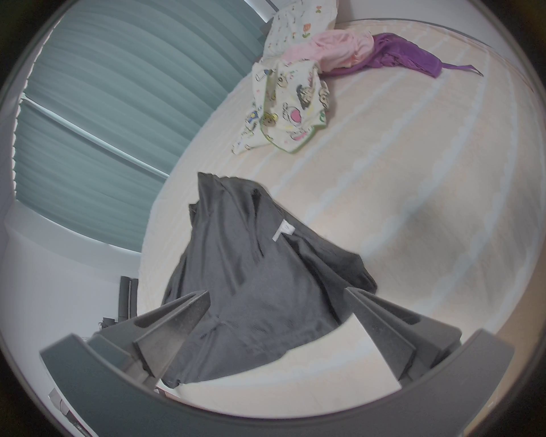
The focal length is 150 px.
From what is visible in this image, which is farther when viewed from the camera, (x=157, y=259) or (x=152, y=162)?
(x=152, y=162)

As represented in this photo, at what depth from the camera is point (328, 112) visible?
224mm

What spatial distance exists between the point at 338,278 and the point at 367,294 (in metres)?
0.062

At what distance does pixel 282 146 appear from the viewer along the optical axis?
0.236 m

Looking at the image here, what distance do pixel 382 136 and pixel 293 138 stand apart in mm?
144

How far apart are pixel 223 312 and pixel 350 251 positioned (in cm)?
21.6

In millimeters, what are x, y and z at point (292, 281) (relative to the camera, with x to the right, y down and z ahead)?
(24, 74, 164)

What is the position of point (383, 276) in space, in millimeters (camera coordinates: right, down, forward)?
(105, 55, 115)

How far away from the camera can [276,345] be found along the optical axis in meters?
0.143

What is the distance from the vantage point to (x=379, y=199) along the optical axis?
13.9 cm

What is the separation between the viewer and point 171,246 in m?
0.475

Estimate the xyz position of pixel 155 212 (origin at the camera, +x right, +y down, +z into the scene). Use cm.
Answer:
(-95.1, -4.6, 100.5)

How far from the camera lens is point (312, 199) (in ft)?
0.628

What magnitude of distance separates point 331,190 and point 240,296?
0.196 m

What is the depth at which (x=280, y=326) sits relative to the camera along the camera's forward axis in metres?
0.151

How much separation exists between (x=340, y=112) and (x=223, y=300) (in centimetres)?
38.0

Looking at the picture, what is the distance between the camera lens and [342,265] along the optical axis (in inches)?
5.52

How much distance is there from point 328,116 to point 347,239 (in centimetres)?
21.5

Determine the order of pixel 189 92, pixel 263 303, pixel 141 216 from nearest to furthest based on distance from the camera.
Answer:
1. pixel 263 303
2. pixel 189 92
3. pixel 141 216

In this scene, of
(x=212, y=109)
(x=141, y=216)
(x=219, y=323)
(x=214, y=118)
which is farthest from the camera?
(x=141, y=216)

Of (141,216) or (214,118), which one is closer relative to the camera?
(214,118)

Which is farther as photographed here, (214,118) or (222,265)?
(214,118)

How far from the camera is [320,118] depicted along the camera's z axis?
0.657 feet
